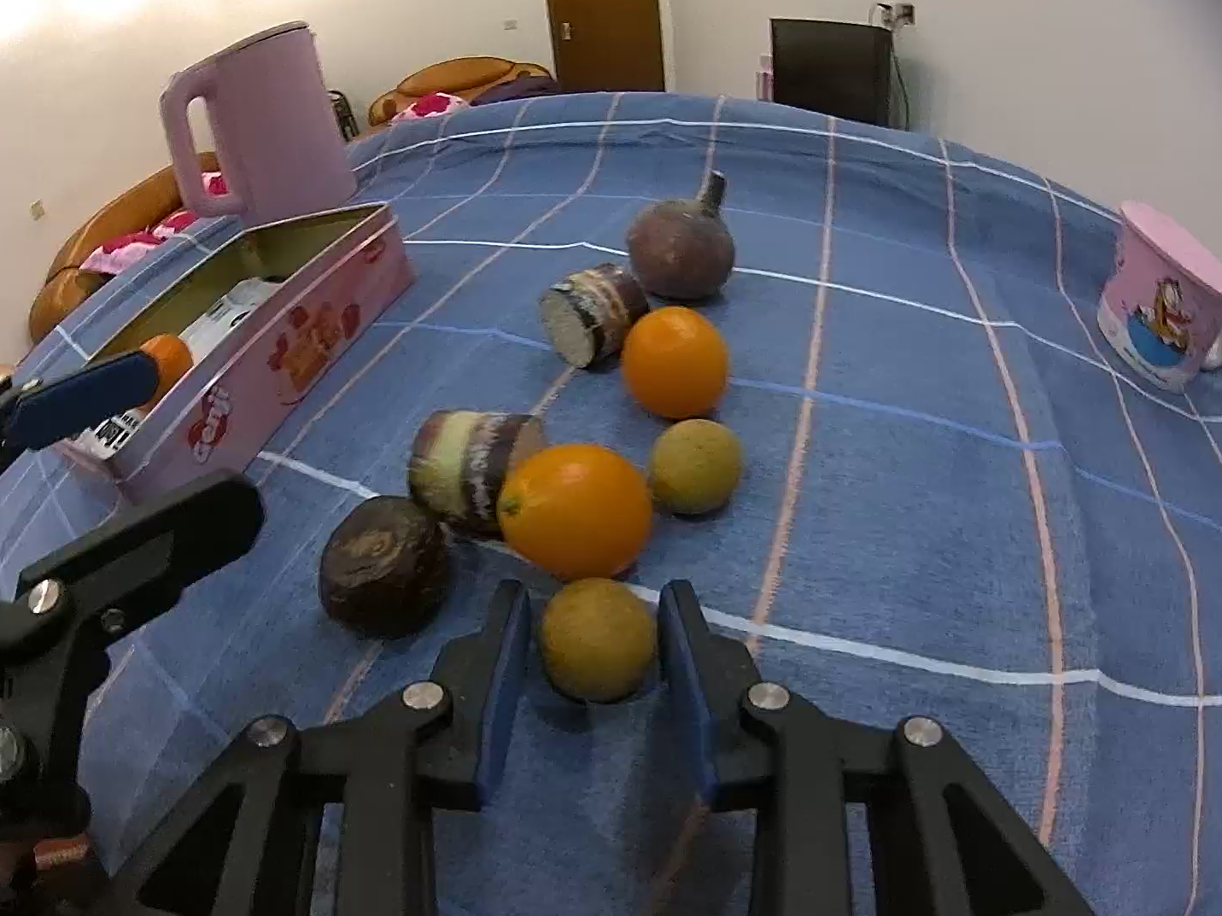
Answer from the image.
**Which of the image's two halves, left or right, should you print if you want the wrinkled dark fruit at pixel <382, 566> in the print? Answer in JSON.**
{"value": "left"}

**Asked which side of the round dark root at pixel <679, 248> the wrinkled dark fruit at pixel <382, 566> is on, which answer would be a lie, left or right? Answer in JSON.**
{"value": "right"}

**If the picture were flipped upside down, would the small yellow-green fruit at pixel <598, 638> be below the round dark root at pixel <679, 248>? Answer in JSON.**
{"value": "no"}

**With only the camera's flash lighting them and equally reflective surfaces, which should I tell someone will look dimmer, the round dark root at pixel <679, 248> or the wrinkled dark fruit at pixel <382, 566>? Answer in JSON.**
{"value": "the round dark root"}

